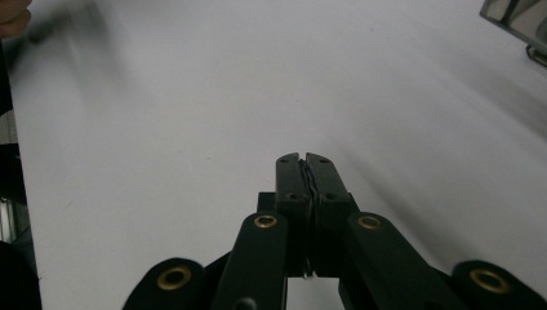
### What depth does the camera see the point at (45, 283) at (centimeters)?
17.5 centimeters.

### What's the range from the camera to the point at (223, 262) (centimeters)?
6.6 centimeters.

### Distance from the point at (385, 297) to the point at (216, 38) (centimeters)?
20.8 centimeters.

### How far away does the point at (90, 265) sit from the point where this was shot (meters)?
0.170 meters.

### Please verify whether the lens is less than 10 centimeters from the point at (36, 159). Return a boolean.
False

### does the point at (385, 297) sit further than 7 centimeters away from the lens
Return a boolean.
False

